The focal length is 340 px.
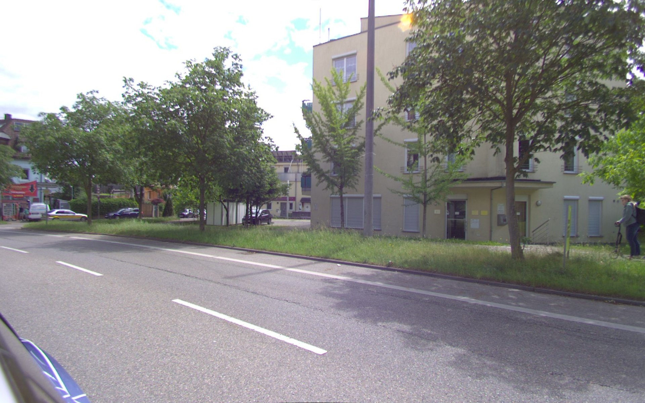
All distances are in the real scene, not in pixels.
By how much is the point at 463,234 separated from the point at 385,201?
237 inches

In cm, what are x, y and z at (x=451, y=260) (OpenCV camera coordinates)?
(338, 148, 846)

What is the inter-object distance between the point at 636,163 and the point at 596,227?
381 inches

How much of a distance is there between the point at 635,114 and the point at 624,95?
1.33 feet

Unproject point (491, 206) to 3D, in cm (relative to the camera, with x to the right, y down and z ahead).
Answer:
(873, 29, 1677)

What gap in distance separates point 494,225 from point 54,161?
82.1 feet

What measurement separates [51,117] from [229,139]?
46.3 feet

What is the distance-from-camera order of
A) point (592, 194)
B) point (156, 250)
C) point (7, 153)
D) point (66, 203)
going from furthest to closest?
point (66, 203) → point (7, 153) → point (592, 194) → point (156, 250)

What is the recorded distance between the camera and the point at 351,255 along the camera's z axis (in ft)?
32.2

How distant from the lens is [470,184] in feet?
52.7

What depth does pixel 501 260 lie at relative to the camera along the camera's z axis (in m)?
7.89

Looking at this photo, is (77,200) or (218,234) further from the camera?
(77,200)

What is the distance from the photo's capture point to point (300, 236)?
12645 mm

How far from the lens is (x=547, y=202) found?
1733 cm

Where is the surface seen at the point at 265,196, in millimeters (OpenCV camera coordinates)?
(-3553, -223, 22847)

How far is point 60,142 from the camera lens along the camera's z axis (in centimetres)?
2110

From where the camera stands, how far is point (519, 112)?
27.0 ft

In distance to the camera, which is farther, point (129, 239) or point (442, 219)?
point (442, 219)

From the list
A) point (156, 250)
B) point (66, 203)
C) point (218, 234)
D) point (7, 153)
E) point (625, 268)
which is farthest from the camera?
point (66, 203)

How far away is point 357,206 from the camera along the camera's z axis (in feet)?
68.4

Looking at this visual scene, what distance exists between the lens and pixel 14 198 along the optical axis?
39.4 meters

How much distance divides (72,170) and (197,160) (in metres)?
12.1
